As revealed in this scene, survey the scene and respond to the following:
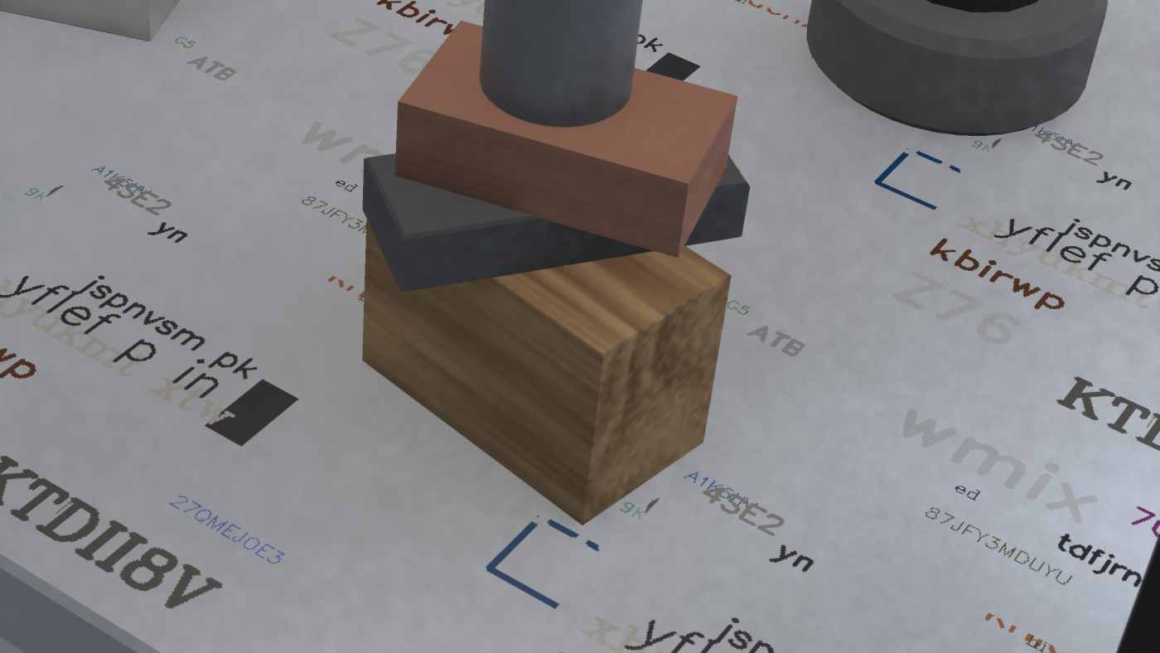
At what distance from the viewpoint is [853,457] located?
22.53 inches

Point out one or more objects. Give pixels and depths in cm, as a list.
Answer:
- block (560, 365): 52.3 cm

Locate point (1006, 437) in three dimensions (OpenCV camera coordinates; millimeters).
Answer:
(111, 29, 583)

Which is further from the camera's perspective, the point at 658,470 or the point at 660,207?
the point at 658,470

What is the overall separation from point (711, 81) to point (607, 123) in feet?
0.625

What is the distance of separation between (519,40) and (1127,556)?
0.200 metres

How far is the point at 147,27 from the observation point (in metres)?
0.683

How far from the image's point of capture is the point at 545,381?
20.86 inches

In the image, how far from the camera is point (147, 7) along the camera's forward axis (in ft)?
2.227

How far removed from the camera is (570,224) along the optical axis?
0.516 meters

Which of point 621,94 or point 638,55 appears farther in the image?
point 638,55

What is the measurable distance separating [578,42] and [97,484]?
16.1 centimetres

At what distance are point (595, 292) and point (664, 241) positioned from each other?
25 millimetres

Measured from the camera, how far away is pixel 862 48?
26.73 inches

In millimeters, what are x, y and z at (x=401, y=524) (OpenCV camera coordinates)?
(-43, 48, 540)

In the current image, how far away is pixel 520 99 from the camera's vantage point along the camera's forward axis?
19.94 inches

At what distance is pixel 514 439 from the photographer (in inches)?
21.63

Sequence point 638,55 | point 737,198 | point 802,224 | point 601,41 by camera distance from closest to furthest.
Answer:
point 601,41
point 737,198
point 802,224
point 638,55
